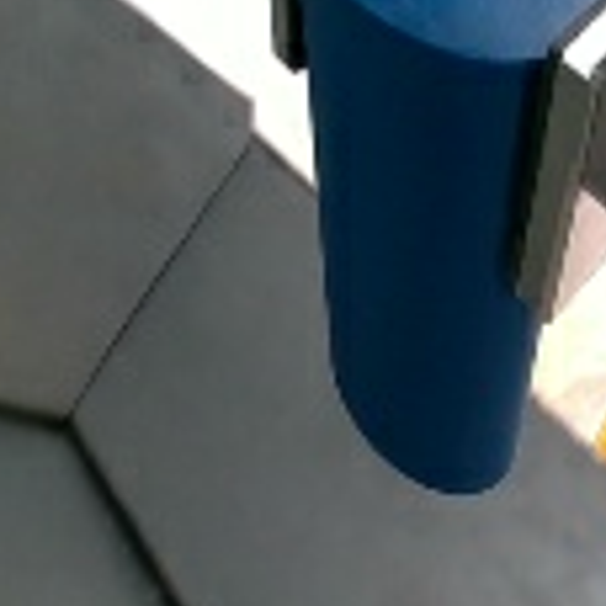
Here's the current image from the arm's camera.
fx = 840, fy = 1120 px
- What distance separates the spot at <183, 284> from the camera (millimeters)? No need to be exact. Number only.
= 516
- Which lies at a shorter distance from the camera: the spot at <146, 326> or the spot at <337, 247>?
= spot at <337, 247>
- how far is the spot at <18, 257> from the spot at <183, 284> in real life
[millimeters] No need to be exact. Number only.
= 103
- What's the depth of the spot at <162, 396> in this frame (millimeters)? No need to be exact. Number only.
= 462
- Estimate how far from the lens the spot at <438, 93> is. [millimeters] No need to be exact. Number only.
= 111
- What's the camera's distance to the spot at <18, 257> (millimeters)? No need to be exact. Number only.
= 445
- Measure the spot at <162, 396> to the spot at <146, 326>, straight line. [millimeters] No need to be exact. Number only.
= 46
